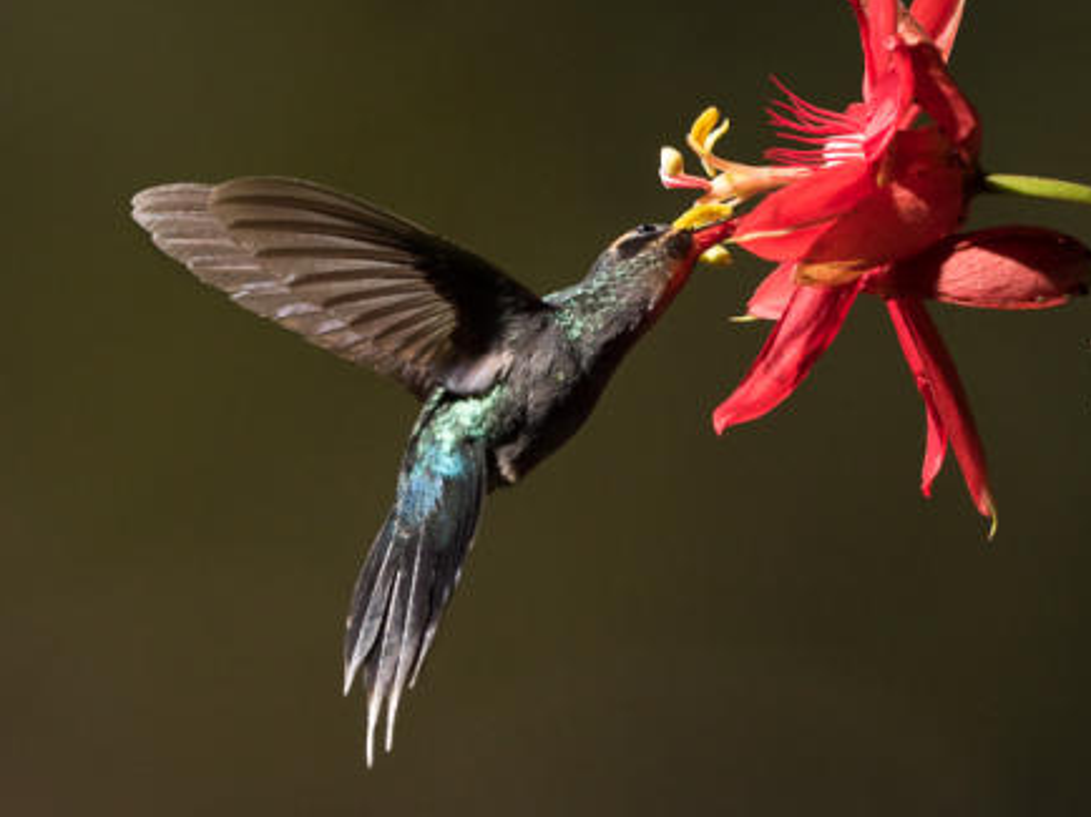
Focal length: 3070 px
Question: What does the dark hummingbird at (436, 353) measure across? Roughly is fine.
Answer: 9 cm

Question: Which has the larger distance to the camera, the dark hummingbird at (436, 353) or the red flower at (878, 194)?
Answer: the dark hummingbird

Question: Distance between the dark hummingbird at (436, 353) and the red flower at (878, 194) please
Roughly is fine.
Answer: 12 cm

